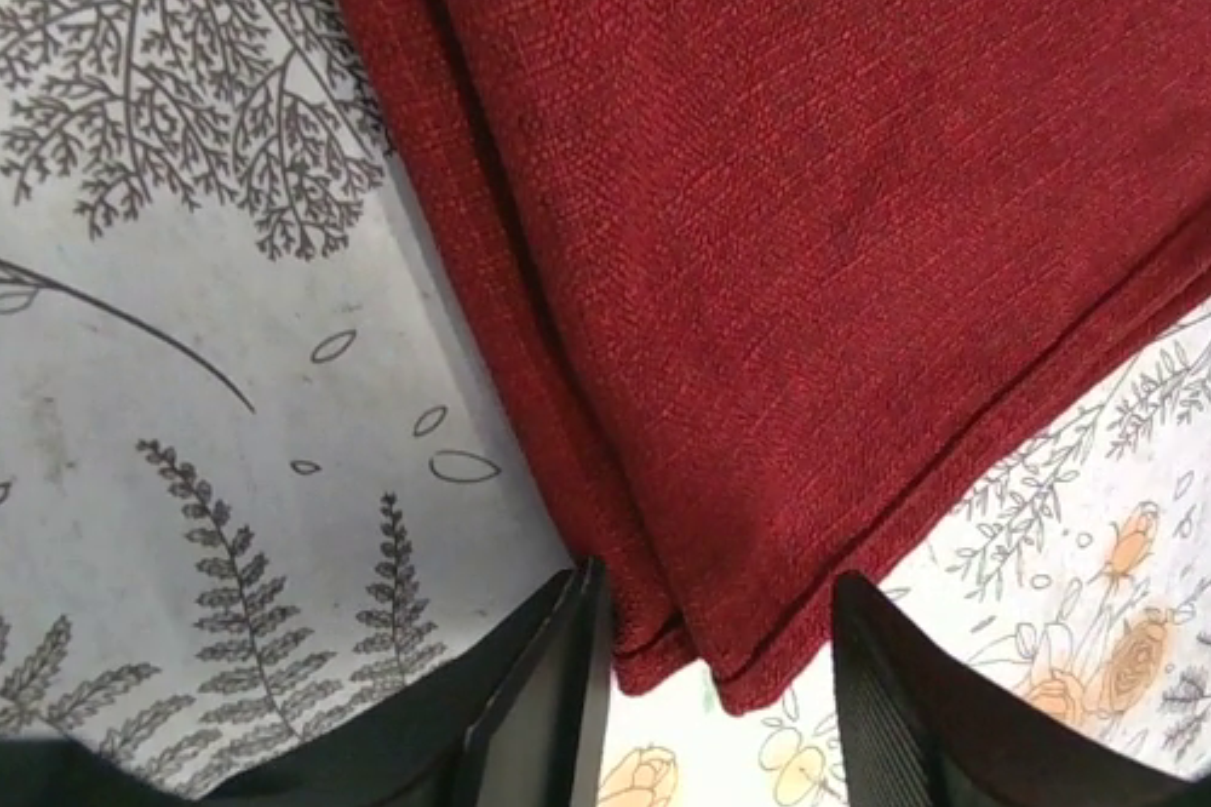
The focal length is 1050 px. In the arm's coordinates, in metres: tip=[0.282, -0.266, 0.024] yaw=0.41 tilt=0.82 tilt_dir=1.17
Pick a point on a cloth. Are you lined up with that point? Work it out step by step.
Cloth: pixel (810, 105)
Where the gripper would land if it went straight down: (699, 573)
Gap right in the image ≈ 0.022 m
Gap up in the image ≈ 0.063 m
Image right, in the arm's axes = (cos(yaw), sin(yaw)) = (cos(0.41), sin(0.41)) = (0.917, 0.399)
Image up, in the arm's axes = (-sin(yaw), cos(yaw)) = (-0.399, 0.917)
Move = gap right · image right + gap up · image up = 0.022 · (0.917, 0.399) + 0.063 · (-0.399, 0.917) = (-0.005, 0.067) m
Target = tip + move = (0.282, -0.266) + (-0.005, 0.067) = (0.277, -0.199) m
Length of the move = √((-0.005)² + 0.067²) = 0.067 m
Lined up (within 0.02 m)? 0.067 ≥ 0.02, so no
